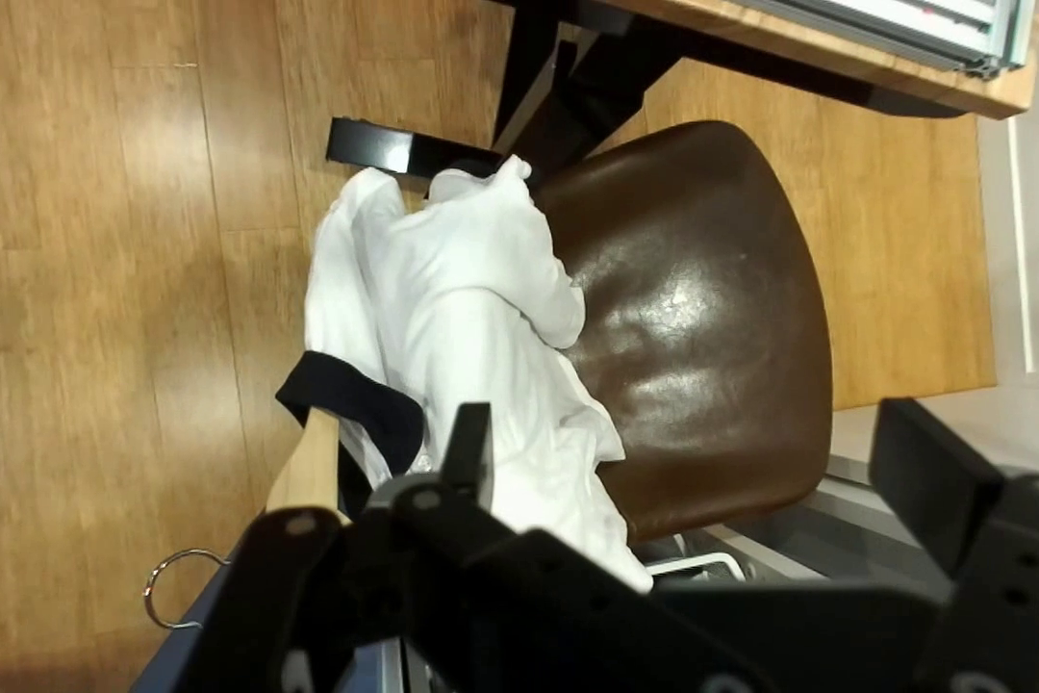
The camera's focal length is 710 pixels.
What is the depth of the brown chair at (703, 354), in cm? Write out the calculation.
Real size ≈ 54.8 cm
Edge pixels: (641, 137), (750, 518)
Apparent size = sqrt((750 - 641)^2 + (518 - 137)^2) = 396 px
Distance from the camera = focal length * real size / apparent size = 710 * 54.8 / 396 = 98.3 cm
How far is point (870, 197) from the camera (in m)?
1.579
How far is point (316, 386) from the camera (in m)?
0.493
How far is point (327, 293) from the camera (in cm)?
52.3
